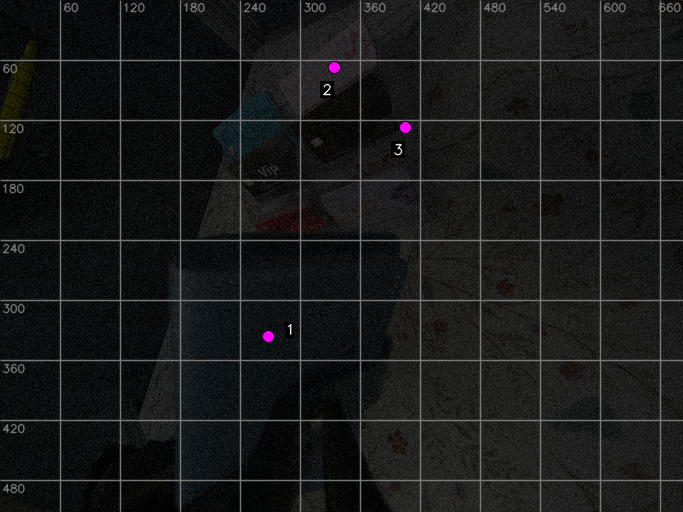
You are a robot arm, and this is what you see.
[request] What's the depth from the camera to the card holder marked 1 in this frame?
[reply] 7.9 centimetres.
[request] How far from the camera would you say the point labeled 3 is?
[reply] 23.4 centimetres.
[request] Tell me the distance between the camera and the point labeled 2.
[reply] 22.7 centimetres.
